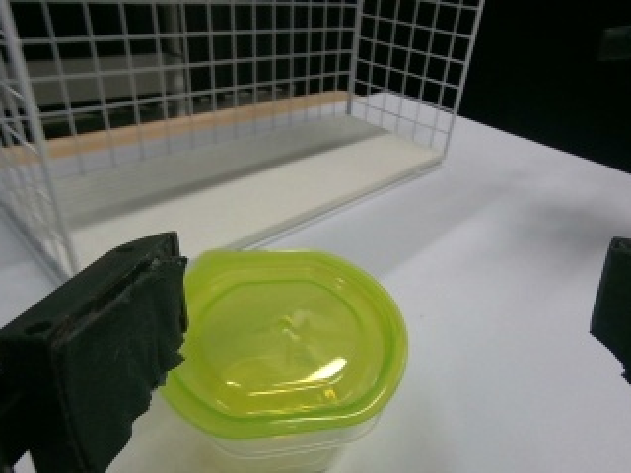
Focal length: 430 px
Looking at point (x=405, y=422) and the lime-green snap-on lid at (x=286, y=353), the camera sits closer to the lime-green snap-on lid at (x=286, y=353).
Comparing how far point (x=42, y=253) and point (x=294, y=255) are from the camera, the nearer is point (x=294, y=255).
Going straight from point (x=156, y=113) to the lime-green snap-on lid at (x=286, y=353) covers 464 mm.
